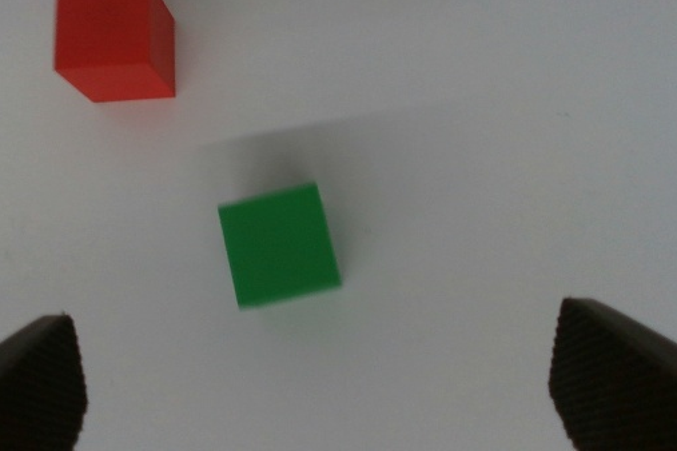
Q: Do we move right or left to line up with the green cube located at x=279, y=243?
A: left
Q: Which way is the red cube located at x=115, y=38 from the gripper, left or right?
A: left
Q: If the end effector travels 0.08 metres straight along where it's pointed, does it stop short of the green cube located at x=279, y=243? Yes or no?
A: Yes
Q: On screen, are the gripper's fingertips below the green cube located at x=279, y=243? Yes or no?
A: Yes
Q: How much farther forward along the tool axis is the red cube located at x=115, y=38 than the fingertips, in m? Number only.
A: 0.222
